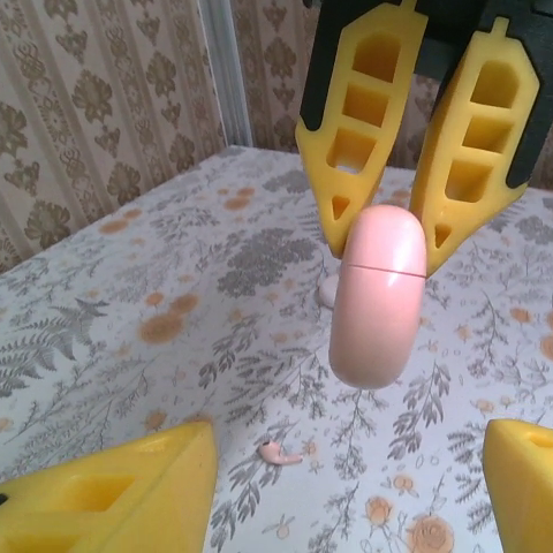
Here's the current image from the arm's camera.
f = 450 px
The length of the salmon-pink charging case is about 2 inches.
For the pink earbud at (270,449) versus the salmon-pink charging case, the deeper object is the pink earbud.
